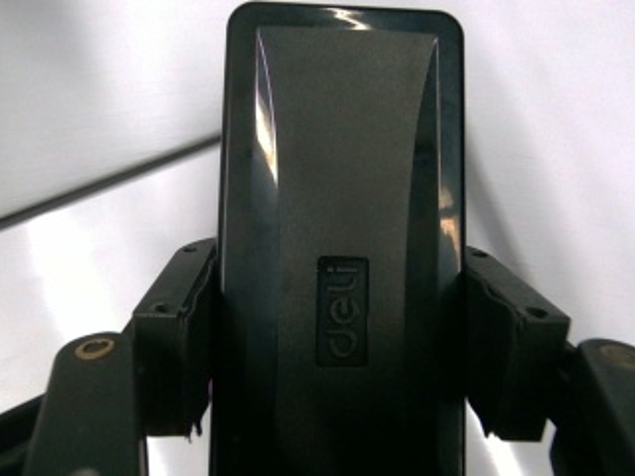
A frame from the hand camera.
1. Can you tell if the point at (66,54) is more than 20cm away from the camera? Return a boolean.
False
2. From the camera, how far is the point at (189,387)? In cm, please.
6.5cm
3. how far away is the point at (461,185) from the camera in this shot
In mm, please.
83mm
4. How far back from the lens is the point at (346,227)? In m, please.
0.078m
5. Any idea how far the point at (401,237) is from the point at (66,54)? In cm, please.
10.3cm
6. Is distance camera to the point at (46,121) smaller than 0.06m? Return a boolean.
False
